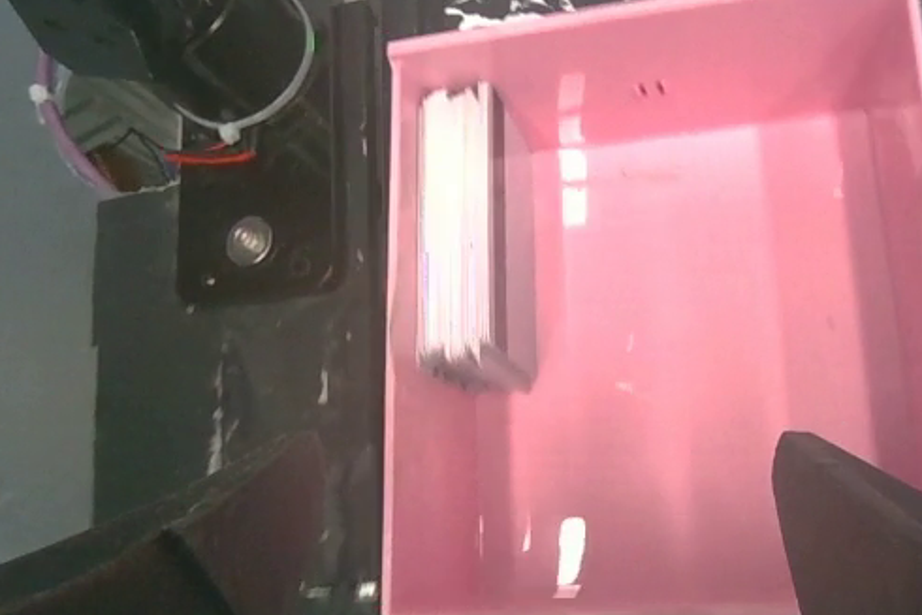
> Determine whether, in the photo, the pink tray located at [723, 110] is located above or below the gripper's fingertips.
Above.
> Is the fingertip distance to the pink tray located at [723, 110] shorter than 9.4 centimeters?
No.
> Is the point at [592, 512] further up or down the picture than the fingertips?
Down.
